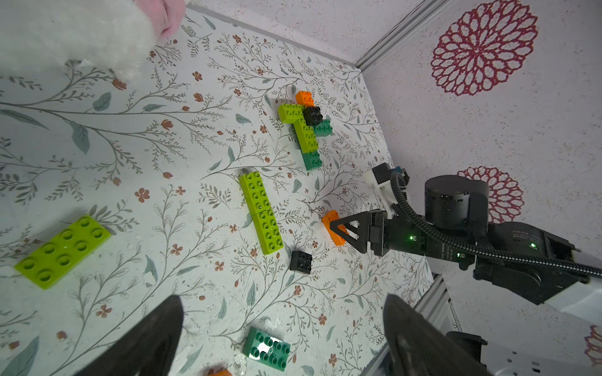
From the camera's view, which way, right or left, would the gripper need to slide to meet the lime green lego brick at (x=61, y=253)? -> Left
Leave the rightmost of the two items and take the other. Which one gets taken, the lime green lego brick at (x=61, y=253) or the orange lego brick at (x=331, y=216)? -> The lime green lego brick
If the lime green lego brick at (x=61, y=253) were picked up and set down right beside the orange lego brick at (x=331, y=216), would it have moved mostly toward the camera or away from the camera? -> Away from the camera
